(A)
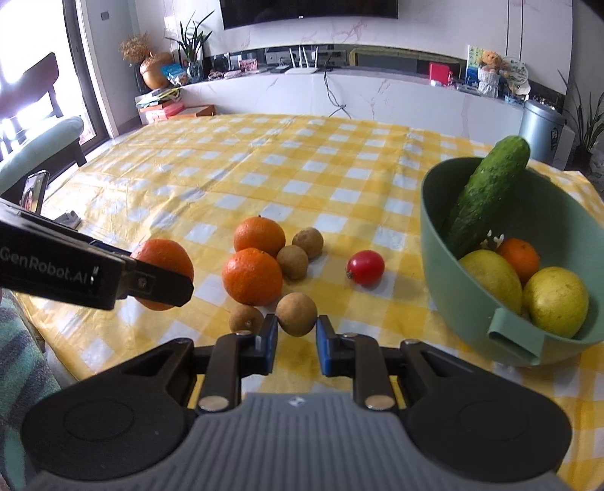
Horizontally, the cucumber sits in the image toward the right.
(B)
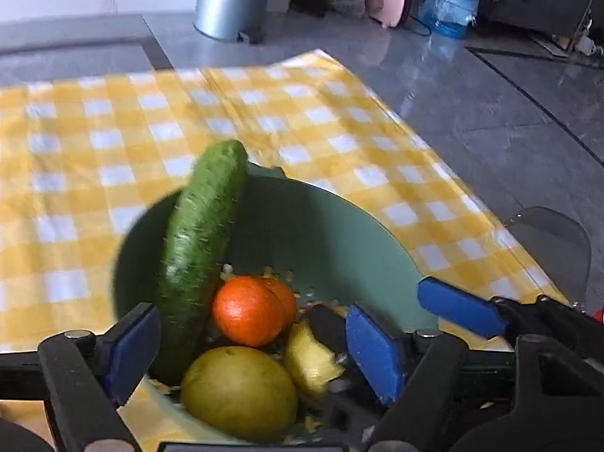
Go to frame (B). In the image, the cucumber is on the left.
